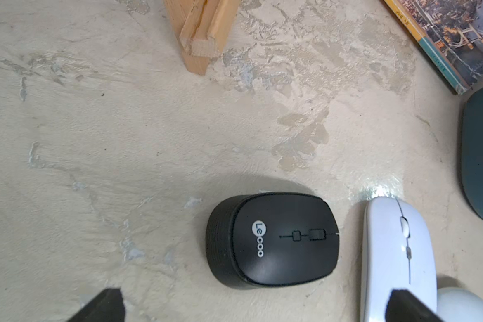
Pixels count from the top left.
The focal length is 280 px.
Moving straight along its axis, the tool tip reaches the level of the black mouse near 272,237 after 0.069 m.
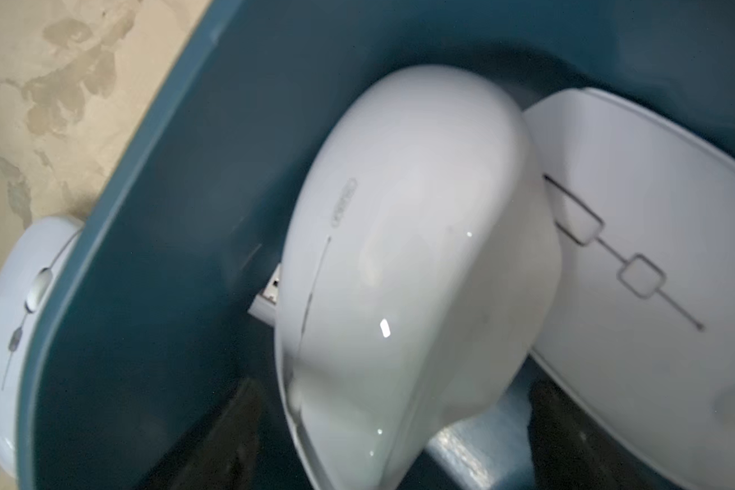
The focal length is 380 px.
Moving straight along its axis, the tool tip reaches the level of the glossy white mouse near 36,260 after 0.055 m.
